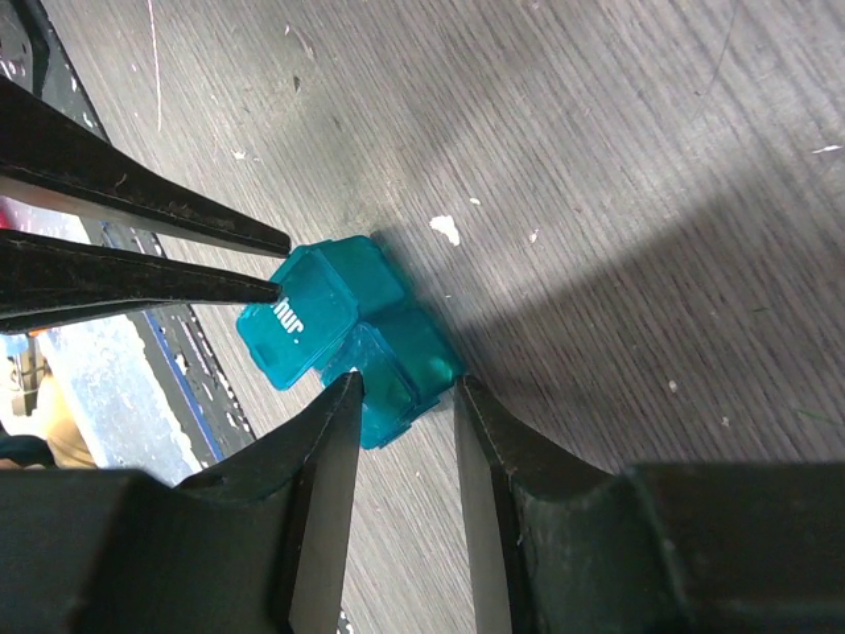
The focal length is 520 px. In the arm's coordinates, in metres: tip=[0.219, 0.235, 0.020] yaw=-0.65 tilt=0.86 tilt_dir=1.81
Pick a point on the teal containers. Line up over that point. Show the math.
Teal containers: pixel (398, 363)
Spot straight below the gripper: (407, 385)
Gap right in the picture ≈ 0.004 m
Gap up in the picture ≈ 0.010 m
Picture right, in the arm's axes = (cos(yaw), sin(yaw)) = (cos(-0.65), sin(-0.65)) = (0.796, -0.605)
Picture up, in the arm's axes = (-sin(yaw), cos(yaw)) = (0.605, 0.796)
Move = gap right × picture right + gap up × picture up = 0.004 × (0.796, -0.605) + 0.010 × (0.605, 0.796) = (0.009, 0.006) m
Goal = tip + move = (0.219, 0.235) + (0.009, 0.006) = (0.228, 0.241) m
Length of the move = √(0.009² + 0.006²) = 0.011 m
Lined up to begin with (within 0.02 m)? 0.011 < 0.02, so yes
